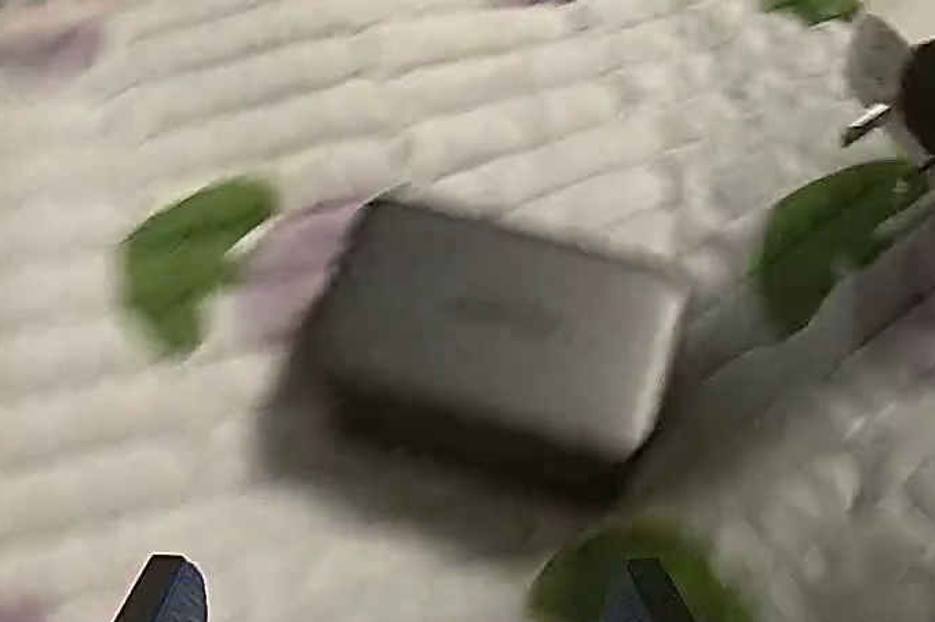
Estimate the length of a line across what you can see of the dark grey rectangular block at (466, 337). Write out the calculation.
True size ≈ 6.6 cm
Edge pixels: (322, 291), (663, 400)
Apparent size = √((663 − 322)² + (400 − 291)²) = 358 px
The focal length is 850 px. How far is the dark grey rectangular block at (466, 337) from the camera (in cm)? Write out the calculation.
Distance = focal length × true size / apparent size = 850 × 6.6 / 358 = 15.7 cm
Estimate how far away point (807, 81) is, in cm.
18.8
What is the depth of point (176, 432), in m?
0.172
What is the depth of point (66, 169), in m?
0.186
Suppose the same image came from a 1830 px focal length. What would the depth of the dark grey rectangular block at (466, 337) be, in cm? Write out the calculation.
Distance = focal length × true size / apparent size = 1830 × 6.6 / 358 = 33.7 cm
